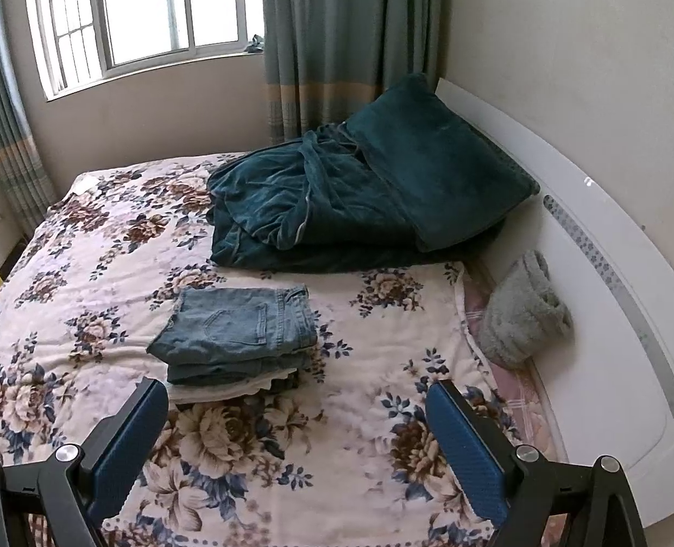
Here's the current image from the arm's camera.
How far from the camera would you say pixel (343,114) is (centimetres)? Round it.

159

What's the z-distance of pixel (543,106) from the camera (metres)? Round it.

0.80

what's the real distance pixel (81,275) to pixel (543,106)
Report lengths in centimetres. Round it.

158

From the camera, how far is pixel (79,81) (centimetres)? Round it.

135

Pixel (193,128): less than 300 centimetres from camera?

Yes.

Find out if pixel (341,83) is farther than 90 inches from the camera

No.

